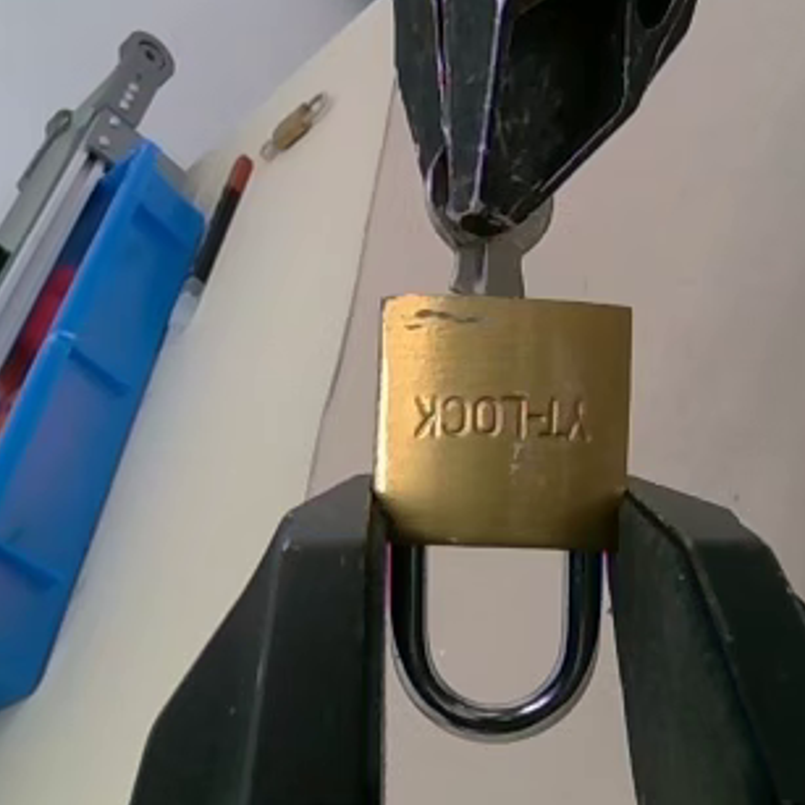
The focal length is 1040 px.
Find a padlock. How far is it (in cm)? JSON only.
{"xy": [504, 392], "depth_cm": 10.1}
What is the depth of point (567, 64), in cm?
9.2
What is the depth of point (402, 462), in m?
0.101
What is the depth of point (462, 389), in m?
0.102
